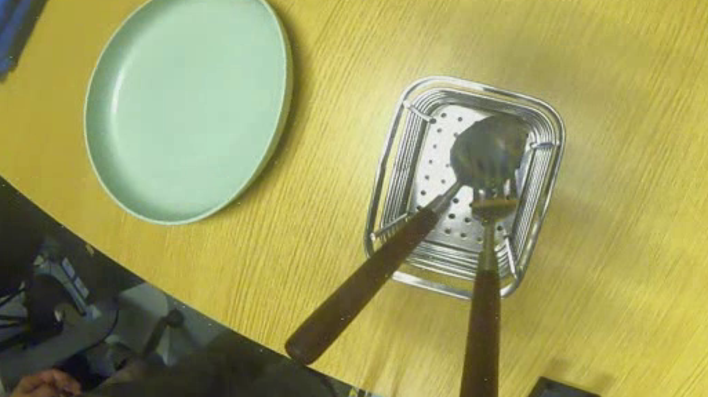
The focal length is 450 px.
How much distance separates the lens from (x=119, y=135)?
368 mm

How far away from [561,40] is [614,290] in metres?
0.199

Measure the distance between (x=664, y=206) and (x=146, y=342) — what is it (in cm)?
153.4

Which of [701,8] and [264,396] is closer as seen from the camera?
[701,8]

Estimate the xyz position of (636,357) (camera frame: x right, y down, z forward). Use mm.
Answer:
(198, 129, 256)

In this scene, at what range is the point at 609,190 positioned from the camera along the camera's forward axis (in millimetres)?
258

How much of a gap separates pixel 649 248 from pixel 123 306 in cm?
171.0

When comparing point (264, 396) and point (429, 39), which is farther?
point (264, 396)

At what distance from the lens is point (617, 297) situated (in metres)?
0.260

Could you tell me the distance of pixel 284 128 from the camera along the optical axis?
1.069 feet

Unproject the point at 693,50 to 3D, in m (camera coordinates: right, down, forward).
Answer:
(0.221, -0.129, 0.231)

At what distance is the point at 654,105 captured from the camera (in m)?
0.245

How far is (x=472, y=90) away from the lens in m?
0.191

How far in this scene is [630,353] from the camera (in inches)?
10.16

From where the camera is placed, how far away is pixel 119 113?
365 mm

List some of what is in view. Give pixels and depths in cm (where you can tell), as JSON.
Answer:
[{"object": "yellow wooden table", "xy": [671, 192], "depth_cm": 24.4}, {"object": "brown-handled metal fork", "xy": [479, 343]}, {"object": "shiny square wire cutlery holder", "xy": [534, 123]}]

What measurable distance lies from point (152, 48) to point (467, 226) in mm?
313

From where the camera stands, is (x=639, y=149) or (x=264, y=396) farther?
(x=264, y=396)
